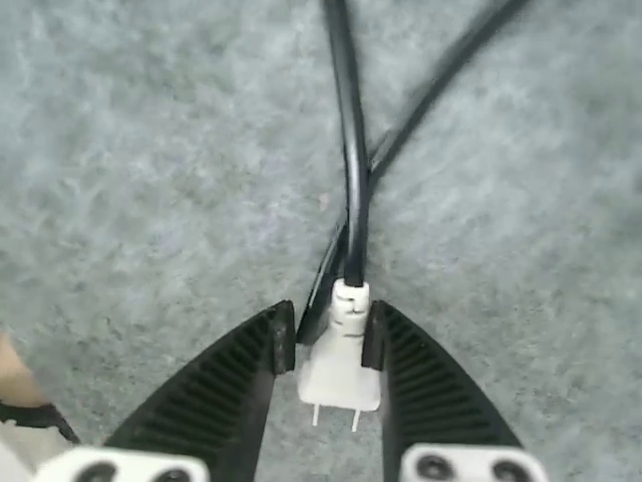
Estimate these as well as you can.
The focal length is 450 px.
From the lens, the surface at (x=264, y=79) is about 0.106 meters away.
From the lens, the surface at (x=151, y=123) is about 0.111 meters away.
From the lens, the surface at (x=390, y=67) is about 0.104 meters away.
